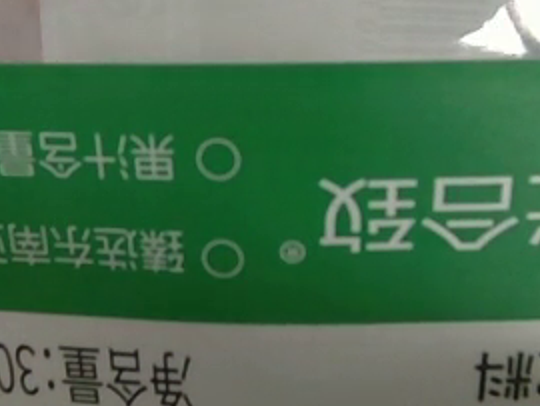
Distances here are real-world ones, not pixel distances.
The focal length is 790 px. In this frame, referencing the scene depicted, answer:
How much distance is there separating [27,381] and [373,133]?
3.1 cm

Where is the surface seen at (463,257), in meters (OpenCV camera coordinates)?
(0.013, 0.004, 0.055)

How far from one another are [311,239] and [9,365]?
25mm

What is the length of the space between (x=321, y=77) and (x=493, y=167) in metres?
0.01

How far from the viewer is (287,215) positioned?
5.5 centimetres

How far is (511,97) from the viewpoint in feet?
0.17

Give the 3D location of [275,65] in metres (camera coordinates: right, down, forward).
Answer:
(0.000, -0.009, 0.053)

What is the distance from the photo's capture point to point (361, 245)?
0.06 metres

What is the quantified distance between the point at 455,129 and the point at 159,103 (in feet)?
0.07

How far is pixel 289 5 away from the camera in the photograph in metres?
0.05

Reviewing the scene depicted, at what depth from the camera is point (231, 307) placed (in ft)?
0.18

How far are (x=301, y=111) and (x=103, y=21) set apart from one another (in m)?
0.01

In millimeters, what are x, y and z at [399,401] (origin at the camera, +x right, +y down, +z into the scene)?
(9, 14, 57)

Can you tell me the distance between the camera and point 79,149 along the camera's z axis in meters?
0.05

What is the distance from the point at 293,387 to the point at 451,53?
0.086ft

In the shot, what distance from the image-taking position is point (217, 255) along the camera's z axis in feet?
0.18

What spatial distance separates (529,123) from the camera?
0.05m

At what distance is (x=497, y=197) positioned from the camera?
0.05 m
